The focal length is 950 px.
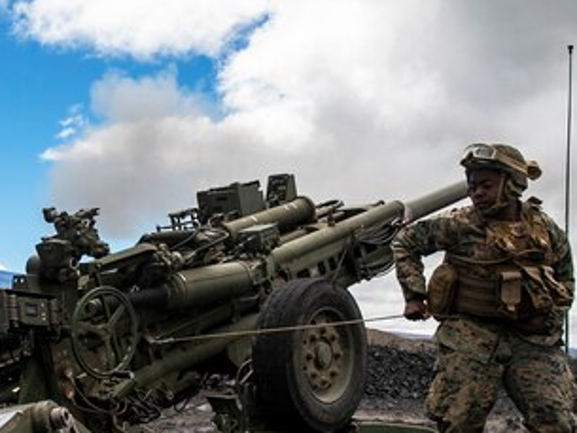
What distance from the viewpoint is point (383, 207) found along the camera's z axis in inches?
338

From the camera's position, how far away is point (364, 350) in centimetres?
669

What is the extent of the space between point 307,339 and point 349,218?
224cm

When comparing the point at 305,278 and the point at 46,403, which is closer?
the point at 46,403

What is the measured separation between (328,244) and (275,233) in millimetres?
783

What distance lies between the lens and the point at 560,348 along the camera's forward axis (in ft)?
17.4

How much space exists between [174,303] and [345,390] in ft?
4.37

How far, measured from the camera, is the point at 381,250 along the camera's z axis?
820 cm

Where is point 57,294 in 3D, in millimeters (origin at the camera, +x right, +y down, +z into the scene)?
(-1339, 452, 5381)

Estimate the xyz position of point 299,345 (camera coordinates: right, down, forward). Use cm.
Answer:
(7, 81, 597)

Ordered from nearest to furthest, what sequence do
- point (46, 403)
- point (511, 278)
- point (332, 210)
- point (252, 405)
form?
point (46, 403)
point (511, 278)
point (252, 405)
point (332, 210)

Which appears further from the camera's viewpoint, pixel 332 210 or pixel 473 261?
pixel 332 210

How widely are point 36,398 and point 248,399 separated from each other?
1.41m

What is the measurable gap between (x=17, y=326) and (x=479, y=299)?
8.16 ft

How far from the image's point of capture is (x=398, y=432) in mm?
6609

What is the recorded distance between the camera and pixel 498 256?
515 cm

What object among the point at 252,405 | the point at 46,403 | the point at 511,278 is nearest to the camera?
the point at 46,403

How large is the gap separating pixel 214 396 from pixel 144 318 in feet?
2.61

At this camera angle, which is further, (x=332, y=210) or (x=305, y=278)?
(x=332, y=210)

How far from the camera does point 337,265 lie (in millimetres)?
8034

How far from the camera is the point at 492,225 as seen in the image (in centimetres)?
526

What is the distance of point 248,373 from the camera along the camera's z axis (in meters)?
6.07

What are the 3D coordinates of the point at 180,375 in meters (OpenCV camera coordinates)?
(-0.73, 1.09, 6.41)
